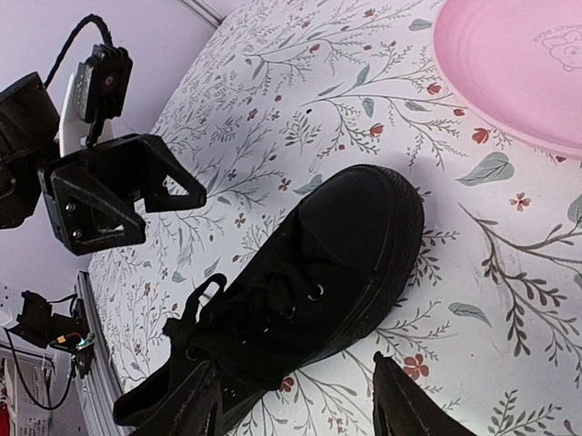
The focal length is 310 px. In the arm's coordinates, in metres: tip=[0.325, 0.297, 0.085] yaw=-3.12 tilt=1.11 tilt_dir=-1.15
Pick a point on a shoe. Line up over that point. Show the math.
Shoe: pixel (326, 279)
Going straight down, the gripper lands at: (388, 369)
Gap right in the picture ≈ -0.008 m
Gap up in the picture ≈ 0.044 m
Picture right, in the arm's axes = (cos(yaw), sin(yaw)) = (cos(-3.12), sin(-3.12)) = (-1.000, -0.022)
Picture up, in the arm's axes = (-sin(yaw), cos(yaw)) = (0.022, -1.000)
Move = gap right × picture right + gap up × picture up = -0.008 × (-1.000, -0.022) + 0.044 × (0.022, -1.000) = (0.009, -0.044) m
Target = tip + move = (0.325, 0.297) + (0.009, -0.044) = (0.334, 0.253) m
Distance to move = √(0.009² + (-0.044)²) = 0.045 m
Lined up before the move (within 0.02 m)? 0.045 ≥ 0.02, so no
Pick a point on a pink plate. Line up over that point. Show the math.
Pink plate: pixel (507, 54)
Going straight down, the gripper lands at: (388, 369)
Gap right in the picture ≈ 0.132 m
Gap up in the picture ≈ 0.167 m
Picture right, in the arm's axes = (cos(yaw), sin(yaw)) = (cos(-3.12), sin(-3.12)) = (-1.000, -0.022)
Picture up, in the arm's axes = (-sin(yaw), cos(yaw)) = (0.022, -1.000)
Move = gap right × picture right + gap up × picture up = 0.132 × (-1.000, -0.022) + 0.167 × (0.022, -1.000) = (-0.128, -0.170) m
Target = tip + move = (0.325, 0.297) + (-0.128, -0.170) = (0.197, 0.127) m
Distance to move = √((-0.128)² + (-0.170)²) = 0.213 m
Lined up before the move (within 0.02 m)? 0.213 ≥ 0.02, so no
